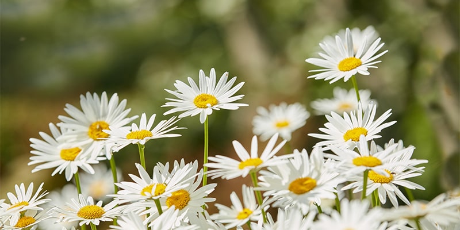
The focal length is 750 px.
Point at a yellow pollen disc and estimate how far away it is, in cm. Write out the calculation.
Position in the image: (302, 185)
Endpoints: (288, 188), (315, 181)
Span in the image = sqrt((315 - 288)**2 + (188 - 181)**2) = 28 px
Real span ~ 1.5 cm
Depth = focal length * real span / span in the image = 750 * 1.5 / 28 = 40.2 cm
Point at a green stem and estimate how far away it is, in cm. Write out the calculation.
Position in the image: (206, 152)
Endpoints: (203, 186), (207, 116)
Span in the image = sqrt((207 - 203)**2 + (186 - 116)**2) = 70 px
Real span ~ 4.2 cm
Depth = focal length * real span / span in the image = 750 * 4.2 / 70 = 45.0 cm
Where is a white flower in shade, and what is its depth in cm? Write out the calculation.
Position in the image: (352, 127)
Endpoints: (308, 135), (391, 113)
Span in the image = sqrt((391 - 308)**2 + (135 - 113)**2) = 86 px
Real span ~ 5.3 cm
Depth = focal length * real span / span in the image = 750 * 5.3 / 86 = 46.2 cm
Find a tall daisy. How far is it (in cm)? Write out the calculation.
Position in the image: (204, 95)
Endpoints: (161, 106), (242, 86)
Span in the image = sqrt((242 - 161)**2 + (106 - 86)**2) = 83 px
Real span ~ 5.3 cm
Depth = focal length * real span / span in the image = 750 * 5.3 / 83 = 47.9 cm
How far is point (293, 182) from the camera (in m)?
0.403
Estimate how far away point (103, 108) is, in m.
0.513
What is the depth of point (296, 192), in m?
0.398
